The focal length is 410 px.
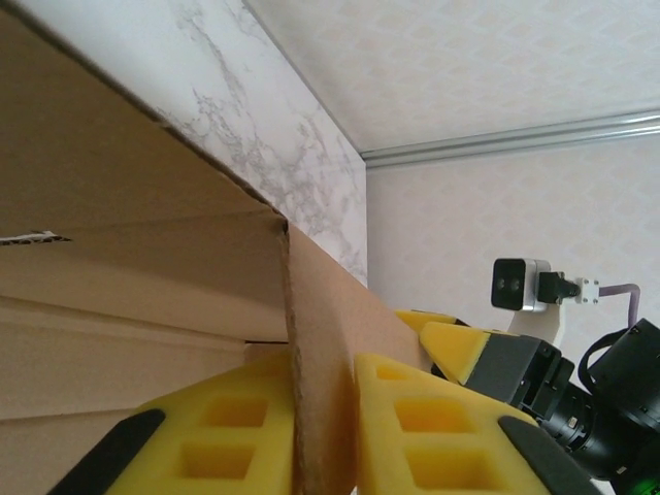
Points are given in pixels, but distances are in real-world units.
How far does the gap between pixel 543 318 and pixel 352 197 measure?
45.1 cm

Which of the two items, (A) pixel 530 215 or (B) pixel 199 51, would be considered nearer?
(B) pixel 199 51

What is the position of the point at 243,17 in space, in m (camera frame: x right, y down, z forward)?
(-0.083, -0.224, 0.393)

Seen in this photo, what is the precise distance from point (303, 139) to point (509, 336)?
364 millimetres

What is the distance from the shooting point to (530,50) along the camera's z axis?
1.682 ft

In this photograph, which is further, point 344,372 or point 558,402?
point 558,402

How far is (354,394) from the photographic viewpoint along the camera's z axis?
8.2 cm

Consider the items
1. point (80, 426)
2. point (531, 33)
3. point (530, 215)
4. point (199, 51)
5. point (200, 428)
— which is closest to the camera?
point (200, 428)

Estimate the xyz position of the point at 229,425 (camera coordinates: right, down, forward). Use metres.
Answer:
(-0.018, 0.032, 0.072)

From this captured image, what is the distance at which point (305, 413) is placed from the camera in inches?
2.52

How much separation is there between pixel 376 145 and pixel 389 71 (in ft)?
0.858

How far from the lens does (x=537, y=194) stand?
2.432 feet

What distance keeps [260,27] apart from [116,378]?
37.0 centimetres

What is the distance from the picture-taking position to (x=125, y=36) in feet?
0.831

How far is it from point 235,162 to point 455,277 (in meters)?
0.537

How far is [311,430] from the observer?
0.212ft

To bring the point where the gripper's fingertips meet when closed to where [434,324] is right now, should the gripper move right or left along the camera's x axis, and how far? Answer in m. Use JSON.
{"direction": "right", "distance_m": 0.066}

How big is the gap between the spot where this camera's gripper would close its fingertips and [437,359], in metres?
0.171

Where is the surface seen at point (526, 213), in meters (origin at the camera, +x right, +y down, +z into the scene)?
(0.366, -0.059, 0.743)

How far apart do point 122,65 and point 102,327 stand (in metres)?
0.160

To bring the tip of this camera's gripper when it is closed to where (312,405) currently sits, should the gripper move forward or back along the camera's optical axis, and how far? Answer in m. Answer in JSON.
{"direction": "back", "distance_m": 0.029}

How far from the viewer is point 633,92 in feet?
2.015

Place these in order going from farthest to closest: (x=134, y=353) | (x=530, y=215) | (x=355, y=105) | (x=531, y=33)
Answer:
(x=530, y=215) → (x=355, y=105) → (x=531, y=33) → (x=134, y=353)

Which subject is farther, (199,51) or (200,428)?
(199,51)

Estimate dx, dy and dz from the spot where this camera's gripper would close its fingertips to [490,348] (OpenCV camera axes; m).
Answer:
(0.096, 0.032, 0.146)

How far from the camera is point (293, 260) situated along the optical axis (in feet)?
0.242

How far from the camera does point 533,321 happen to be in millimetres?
298
